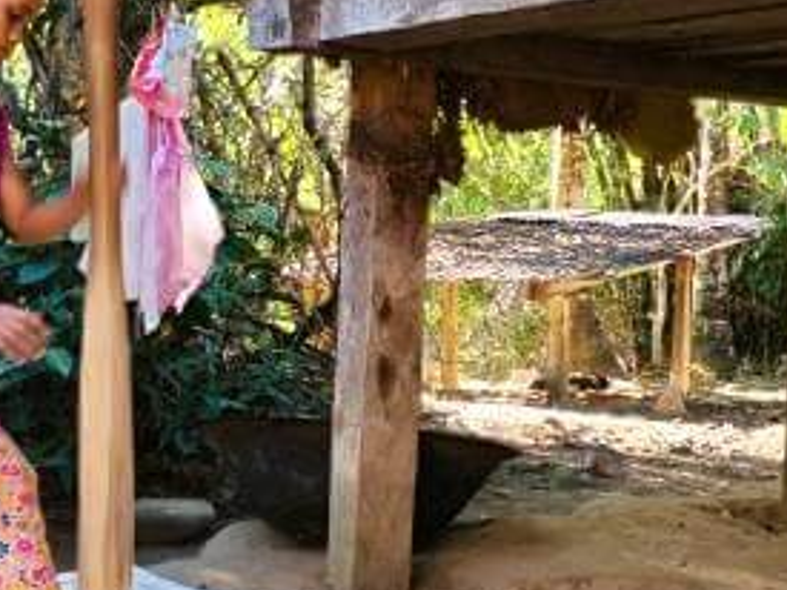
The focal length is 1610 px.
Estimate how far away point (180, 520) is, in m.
5.75
